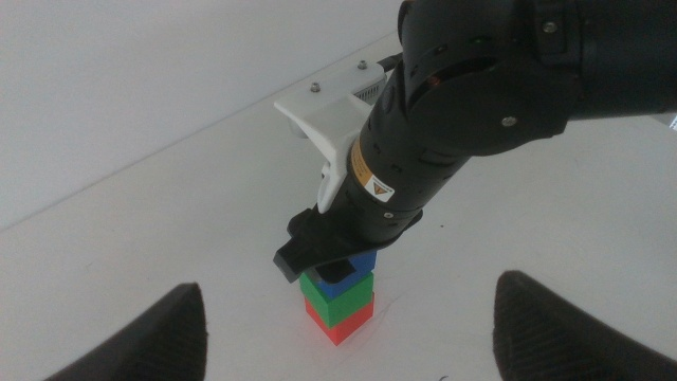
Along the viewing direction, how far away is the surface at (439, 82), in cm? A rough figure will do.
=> Estimated at 19 cm.
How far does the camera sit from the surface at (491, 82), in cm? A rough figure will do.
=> Somewhere near 18 cm.
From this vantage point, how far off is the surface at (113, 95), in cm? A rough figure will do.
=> Somewhere near 57 cm.
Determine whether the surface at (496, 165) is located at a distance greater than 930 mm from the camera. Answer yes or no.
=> No
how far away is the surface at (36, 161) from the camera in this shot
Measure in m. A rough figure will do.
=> About 0.56 m.
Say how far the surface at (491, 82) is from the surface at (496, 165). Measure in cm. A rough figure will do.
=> 47 cm or so.
